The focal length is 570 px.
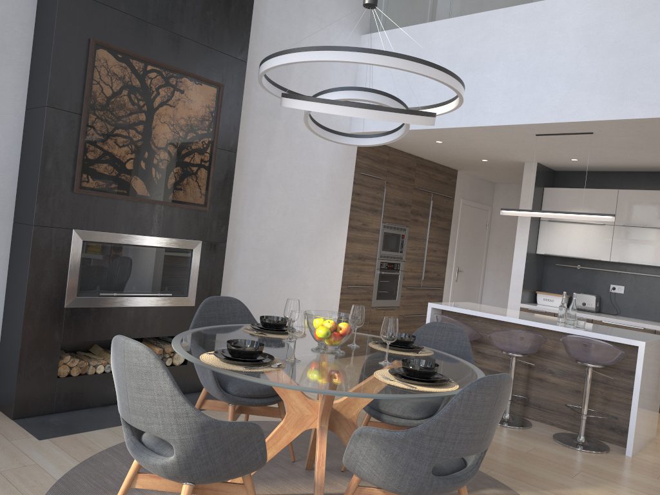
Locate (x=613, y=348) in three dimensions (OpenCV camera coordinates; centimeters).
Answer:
(206, 73, 416)

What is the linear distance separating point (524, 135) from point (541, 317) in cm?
168

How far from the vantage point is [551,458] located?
3.95 m

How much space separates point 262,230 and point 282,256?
38 centimetres

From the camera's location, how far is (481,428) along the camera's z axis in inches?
84.3

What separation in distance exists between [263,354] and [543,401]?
10.7ft

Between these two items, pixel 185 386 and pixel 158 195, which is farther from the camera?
pixel 185 386

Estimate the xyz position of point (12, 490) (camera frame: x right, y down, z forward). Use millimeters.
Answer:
(-1470, 1127, 2646)

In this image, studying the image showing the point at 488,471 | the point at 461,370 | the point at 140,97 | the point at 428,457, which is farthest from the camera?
the point at 140,97

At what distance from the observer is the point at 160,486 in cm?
229

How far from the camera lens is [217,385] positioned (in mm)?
3083

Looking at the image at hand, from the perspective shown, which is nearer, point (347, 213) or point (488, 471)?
point (488, 471)

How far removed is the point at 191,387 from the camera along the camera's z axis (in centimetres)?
451

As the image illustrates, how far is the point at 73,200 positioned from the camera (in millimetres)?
3667

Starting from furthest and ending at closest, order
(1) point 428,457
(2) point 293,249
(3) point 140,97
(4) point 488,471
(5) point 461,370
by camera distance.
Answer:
(2) point 293,249
(3) point 140,97
(4) point 488,471
(5) point 461,370
(1) point 428,457

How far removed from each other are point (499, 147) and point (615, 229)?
1632 mm

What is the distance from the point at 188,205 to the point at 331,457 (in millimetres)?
2088

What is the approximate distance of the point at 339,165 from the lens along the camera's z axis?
607 centimetres

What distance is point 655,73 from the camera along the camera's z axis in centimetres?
424

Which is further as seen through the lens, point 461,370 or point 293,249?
point 293,249

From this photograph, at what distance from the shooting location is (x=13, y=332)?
358cm

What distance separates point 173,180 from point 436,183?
4239 mm

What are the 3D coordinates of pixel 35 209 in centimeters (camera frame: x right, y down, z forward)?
(-180, -23, 350)
